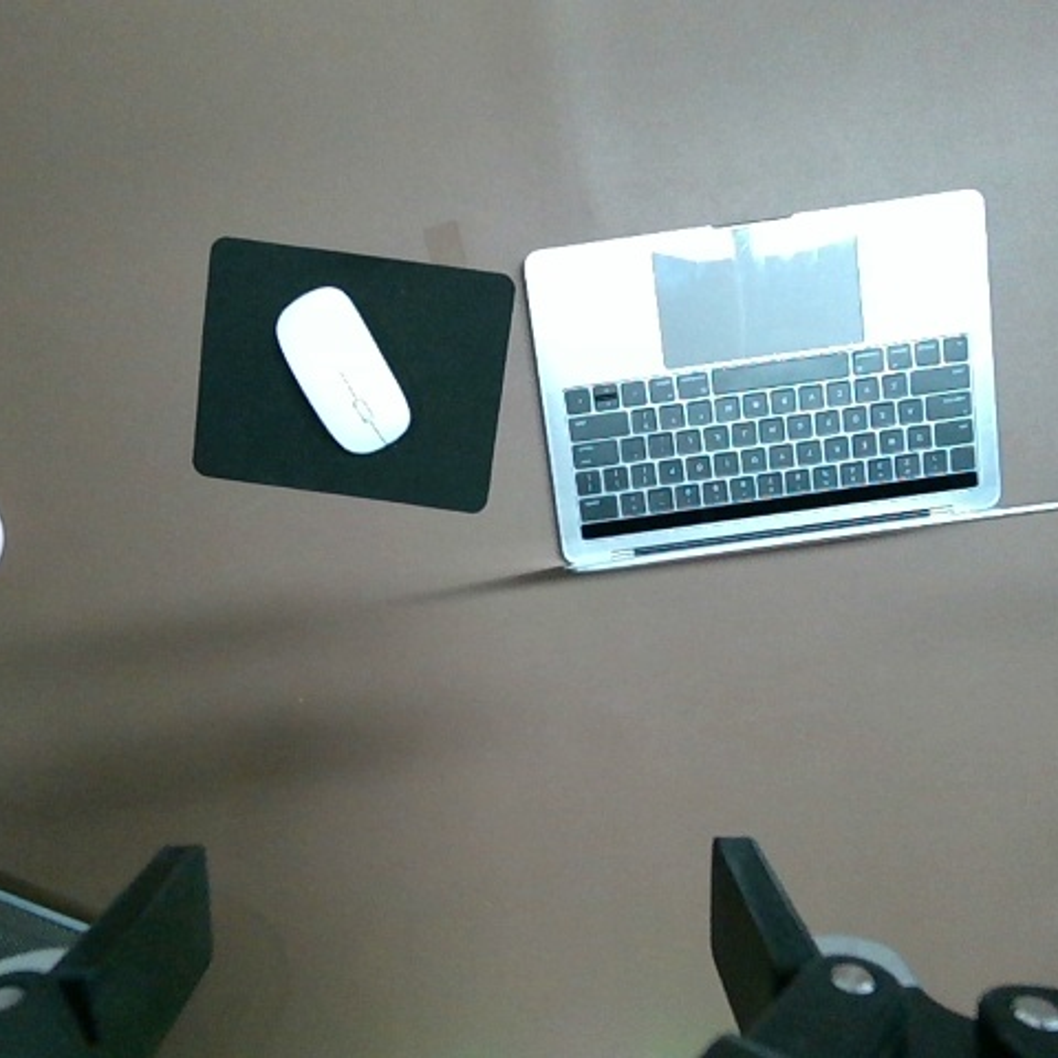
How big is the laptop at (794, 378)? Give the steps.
Actual span ≈ 29.9 cm
Endpoints: (545, 413), (990, 352)
Span in pixels = √((990 − 545)² + (413 − 352)²) = 449 px
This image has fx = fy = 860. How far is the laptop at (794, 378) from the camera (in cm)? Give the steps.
Depth = focal length × actual span ÷ span in pixels = 860 × 29.9 ÷ 449 = 57.3 cm
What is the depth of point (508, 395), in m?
0.580
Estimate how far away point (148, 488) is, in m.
0.595
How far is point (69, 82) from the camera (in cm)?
55.6
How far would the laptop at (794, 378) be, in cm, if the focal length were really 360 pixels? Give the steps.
Depth = focal length × actual span ÷ span in pixels = 360 × 29.9 ÷ 449 = 24.0 cm
